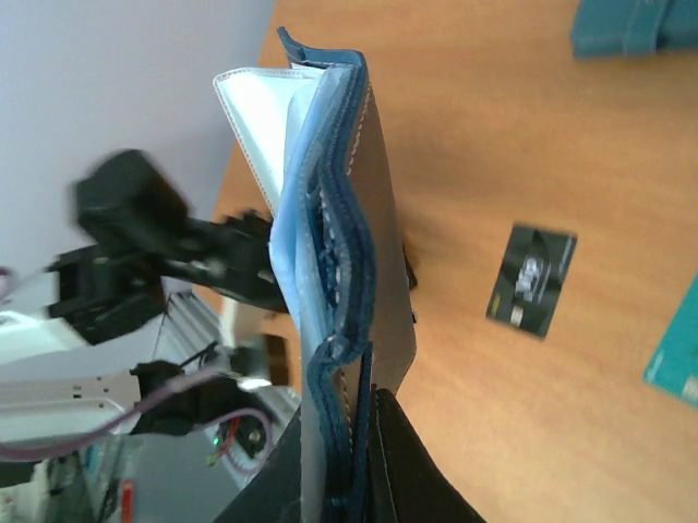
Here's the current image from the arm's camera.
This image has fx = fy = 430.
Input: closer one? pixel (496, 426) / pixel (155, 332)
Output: pixel (496, 426)
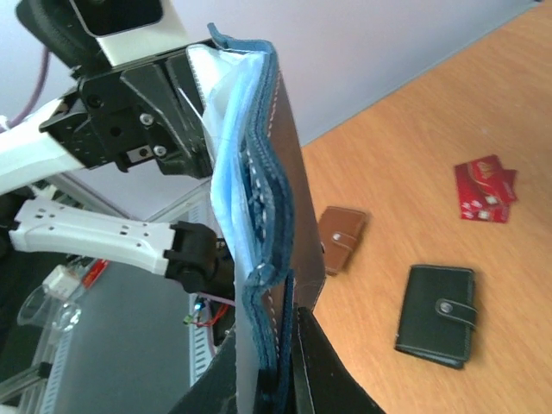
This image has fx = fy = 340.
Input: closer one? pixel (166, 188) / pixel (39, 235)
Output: pixel (39, 235)
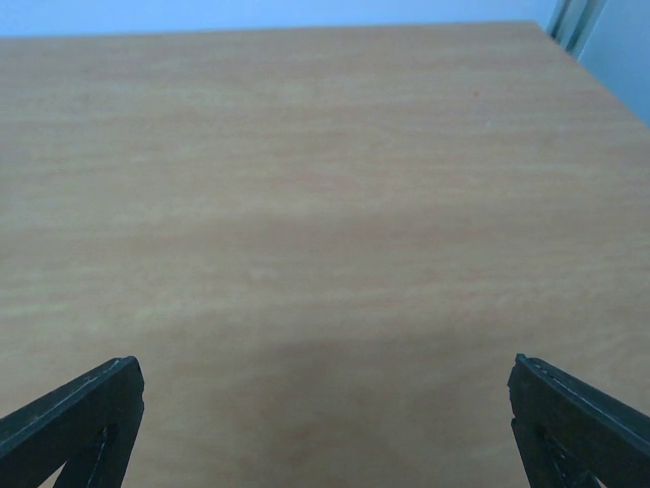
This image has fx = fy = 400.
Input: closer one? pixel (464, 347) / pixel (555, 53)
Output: pixel (464, 347)
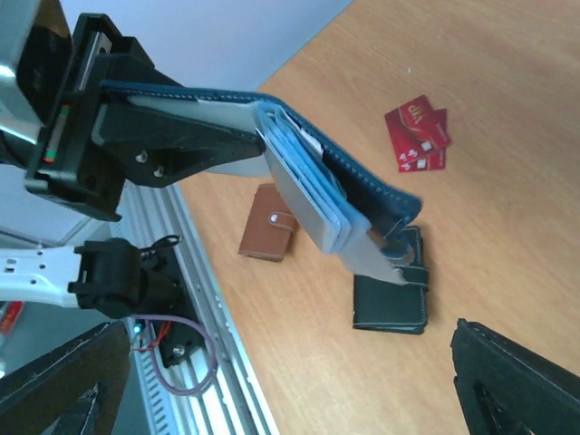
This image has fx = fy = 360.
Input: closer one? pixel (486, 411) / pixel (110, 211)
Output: pixel (486, 411)
